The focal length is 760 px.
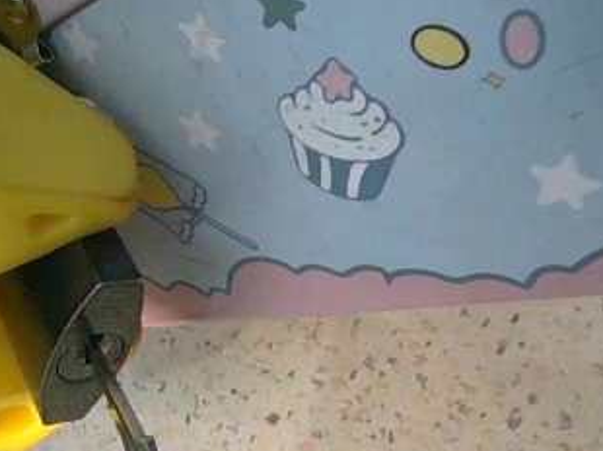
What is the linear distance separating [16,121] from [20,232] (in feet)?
0.051

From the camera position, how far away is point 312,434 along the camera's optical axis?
19.0cm

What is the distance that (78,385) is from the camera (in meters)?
0.113

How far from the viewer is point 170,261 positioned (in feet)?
0.410

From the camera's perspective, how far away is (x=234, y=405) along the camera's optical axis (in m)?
0.208

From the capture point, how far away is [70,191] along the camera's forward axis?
0.097 metres

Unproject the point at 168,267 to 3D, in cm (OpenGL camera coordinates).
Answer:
(-2.2, -0.7, -12.5)

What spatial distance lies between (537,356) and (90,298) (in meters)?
0.103

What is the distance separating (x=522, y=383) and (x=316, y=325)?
0.189 feet

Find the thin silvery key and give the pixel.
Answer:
[142, 438]

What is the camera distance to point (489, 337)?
17.5 cm

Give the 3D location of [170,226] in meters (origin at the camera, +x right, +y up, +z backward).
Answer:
(-0.021, 0.000, -0.121)

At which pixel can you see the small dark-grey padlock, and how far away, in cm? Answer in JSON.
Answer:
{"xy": [78, 352], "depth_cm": 10.8}

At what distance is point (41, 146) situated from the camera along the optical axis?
98 millimetres

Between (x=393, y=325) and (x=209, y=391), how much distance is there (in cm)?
5.9

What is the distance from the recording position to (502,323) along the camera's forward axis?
6.89 inches
